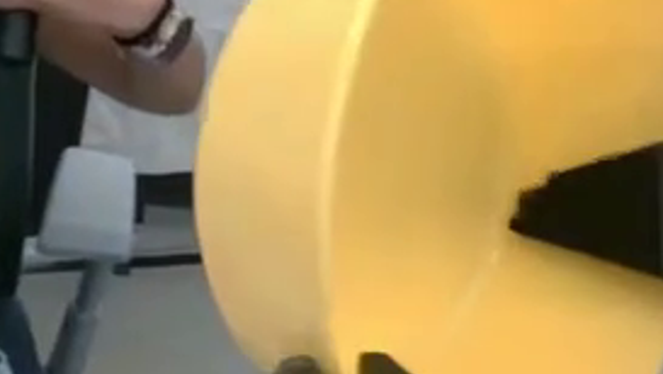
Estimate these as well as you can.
Query: Between the point at (x=71, y=312) and the point at (x=627, y=15), how far is it in cm? Leave out the unit.
Result: 83.6
Query: Need depth of the point at (x=557, y=10) from the camera. [cm] Leave out the unit.
Result: 17.0
Query: Looking at this photo, what's the depth of the point at (x=627, y=15) in cm? Leave out the unit.
Result: 17.0
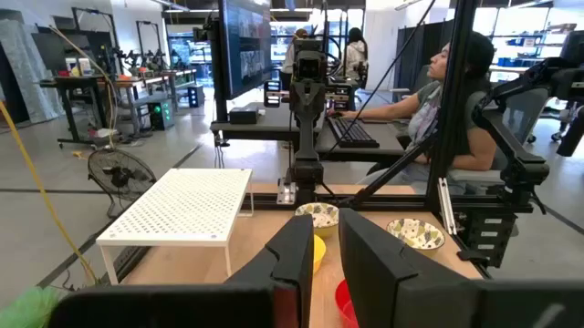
Query: Between the point at (x=82, y=235) and the point at (x=176, y=97), how far is it in cm? Leave out the unit.
Result: 346.8
Query: Need depth of the point at (x=55, y=250) from the camera. [cm] Leave out the unit.
Result: 200.2
Query: Looking at this photo, what's the depth of the point at (x=161, y=78) in cm? Leave out the unit.
Result: 462.0
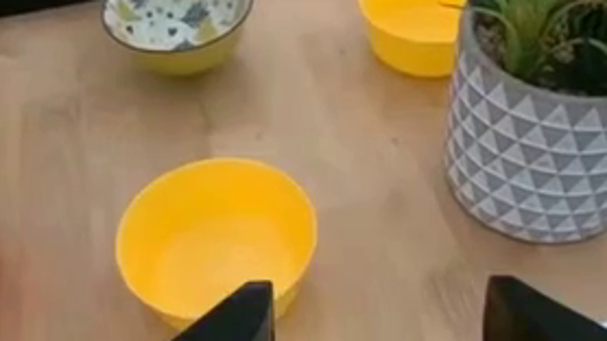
Query: Between the point at (x=422, y=232) and the point at (x=110, y=304), how far is it in cm? Leave out the unit.
Result: 20.5
Query: Need depth of the point at (x=413, y=165) from the camera. [cm] Leave out the unit.
Result: 50.7
Query: Looking at this photo, what's the depth of the point at (x=260, y=62) in cm? Leave out the unit.
Result: 59.2
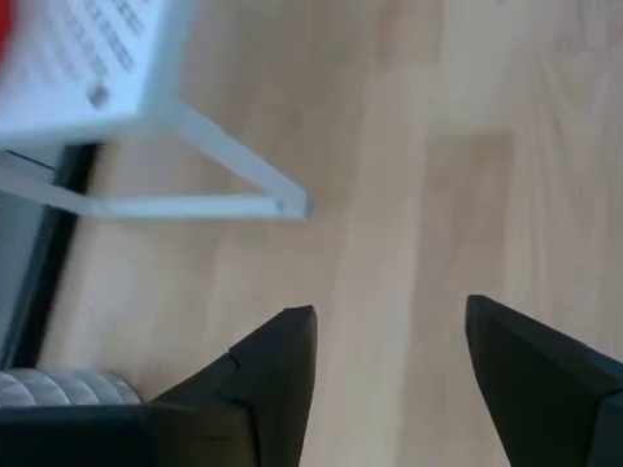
Query: Between the point at (x=390, y=304) and the point at (x=65, y=306), how far is it in cm? Leave out the unit.
Result: 27.3
Query: Need depth of the point at (x=280, y=138) from the camera. [cm] Leave out the unit.
Result: 30.1
Query: Looking at this photo, what's the depth of the point at (x=255, y=315) in cm? Leave out the unit.
Result: 27.2
